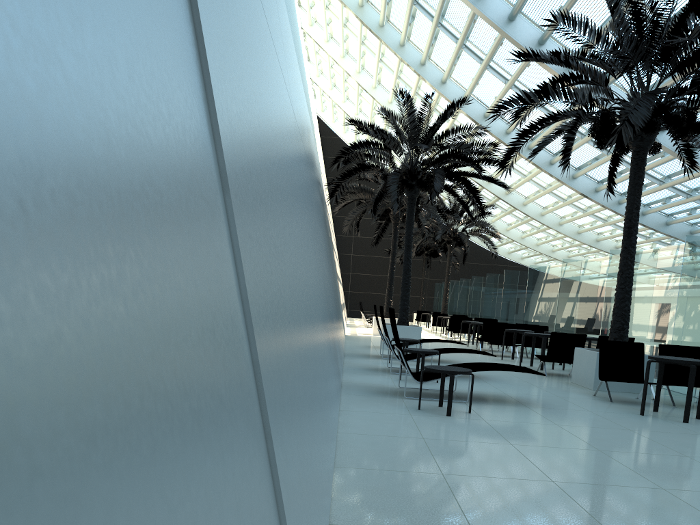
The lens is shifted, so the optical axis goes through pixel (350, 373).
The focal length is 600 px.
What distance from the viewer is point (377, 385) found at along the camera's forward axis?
8825mm

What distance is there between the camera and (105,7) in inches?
37.0

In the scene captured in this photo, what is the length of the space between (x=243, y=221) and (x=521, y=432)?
486 cm

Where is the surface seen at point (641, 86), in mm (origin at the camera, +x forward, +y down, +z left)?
(8683, -4180, -4247)

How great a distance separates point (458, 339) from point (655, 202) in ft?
27.3

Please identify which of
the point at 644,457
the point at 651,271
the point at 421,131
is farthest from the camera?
the point at 421,131

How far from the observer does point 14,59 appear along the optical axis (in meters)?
0.63

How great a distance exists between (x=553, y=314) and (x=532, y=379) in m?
6.84

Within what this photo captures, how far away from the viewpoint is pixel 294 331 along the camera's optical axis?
9.76ft

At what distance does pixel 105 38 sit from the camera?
0.92 meters

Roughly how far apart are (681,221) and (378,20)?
12601 mm

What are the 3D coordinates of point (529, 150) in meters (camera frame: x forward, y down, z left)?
(21.22, -7.95, -6.39)

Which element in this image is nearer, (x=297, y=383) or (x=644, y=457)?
(x=297, y=383)

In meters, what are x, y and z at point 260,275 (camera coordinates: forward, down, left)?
(2.05, -0.34, 0.31)

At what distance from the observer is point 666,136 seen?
50.3 ft

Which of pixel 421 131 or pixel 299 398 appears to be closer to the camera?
pixel 299 398

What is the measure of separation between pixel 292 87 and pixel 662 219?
18.9 meters

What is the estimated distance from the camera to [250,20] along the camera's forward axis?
10.2 feet

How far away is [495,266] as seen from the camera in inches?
1585

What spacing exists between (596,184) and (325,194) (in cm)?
975

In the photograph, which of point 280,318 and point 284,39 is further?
point 284,39

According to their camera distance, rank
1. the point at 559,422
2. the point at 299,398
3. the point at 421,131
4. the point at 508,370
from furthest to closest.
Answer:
the point at 421,131, the point at 508,370, the point at 559,422, the point at 299,398

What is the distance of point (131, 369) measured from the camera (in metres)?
0.82
